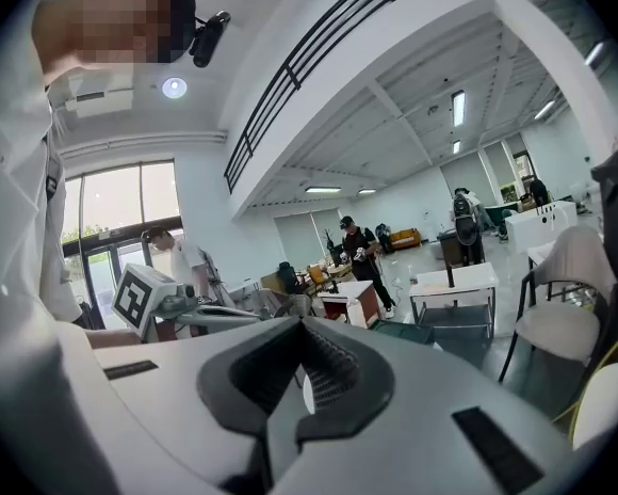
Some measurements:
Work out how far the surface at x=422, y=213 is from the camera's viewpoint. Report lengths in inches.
About 179.3 inches.
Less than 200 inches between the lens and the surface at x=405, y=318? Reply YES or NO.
YES.
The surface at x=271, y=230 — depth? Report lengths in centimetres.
Somewhere near 458.2 centimetres.
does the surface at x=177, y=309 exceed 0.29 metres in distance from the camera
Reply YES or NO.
NO.
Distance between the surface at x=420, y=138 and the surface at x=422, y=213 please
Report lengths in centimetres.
My estimate is 251.8 centimetres.
